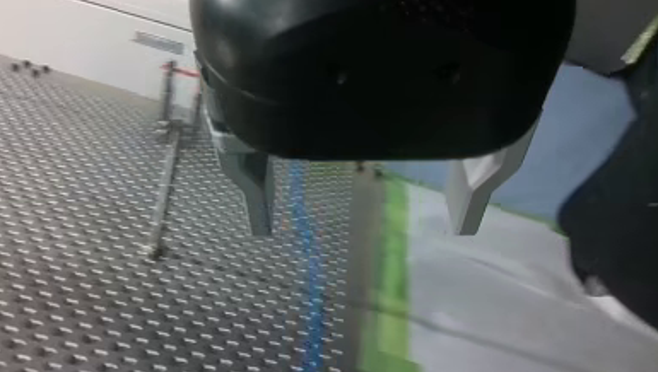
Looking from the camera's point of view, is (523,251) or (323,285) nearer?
(323,285)

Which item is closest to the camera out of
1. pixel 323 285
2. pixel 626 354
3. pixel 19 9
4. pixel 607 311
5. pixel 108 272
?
pixel 108 272

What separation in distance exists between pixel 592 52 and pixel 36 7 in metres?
1.274

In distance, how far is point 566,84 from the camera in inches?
45.75

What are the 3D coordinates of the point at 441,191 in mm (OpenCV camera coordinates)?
(179, 10, 827)

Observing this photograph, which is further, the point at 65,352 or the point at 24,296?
the point at 24,296

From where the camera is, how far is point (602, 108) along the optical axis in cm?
111.2

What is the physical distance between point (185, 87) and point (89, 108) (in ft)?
0.756

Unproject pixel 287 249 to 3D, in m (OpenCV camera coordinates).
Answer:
(-0.041, 0.065, 0.519)

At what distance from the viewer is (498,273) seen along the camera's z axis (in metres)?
0.639

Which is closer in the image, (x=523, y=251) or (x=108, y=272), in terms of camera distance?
(x=108, y=272)

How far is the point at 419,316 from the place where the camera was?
1.598 ft

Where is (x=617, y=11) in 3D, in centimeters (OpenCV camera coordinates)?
(63.1, -38.3, 116.2)

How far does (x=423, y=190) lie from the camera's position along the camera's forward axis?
80.0cm

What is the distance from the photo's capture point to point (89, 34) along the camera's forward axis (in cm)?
122.4

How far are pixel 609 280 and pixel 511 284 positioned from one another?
0.170 meters

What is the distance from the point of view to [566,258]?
0.767 m

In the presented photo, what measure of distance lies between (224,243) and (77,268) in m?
0.135

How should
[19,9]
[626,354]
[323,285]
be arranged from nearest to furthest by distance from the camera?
1. [323,285]
2. [626,354]
3. [19,9]

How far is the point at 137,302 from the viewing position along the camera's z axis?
0.389m

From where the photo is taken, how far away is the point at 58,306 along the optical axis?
0.364 metres

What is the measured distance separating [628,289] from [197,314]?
1.846ft

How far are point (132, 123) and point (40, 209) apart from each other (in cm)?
25.8
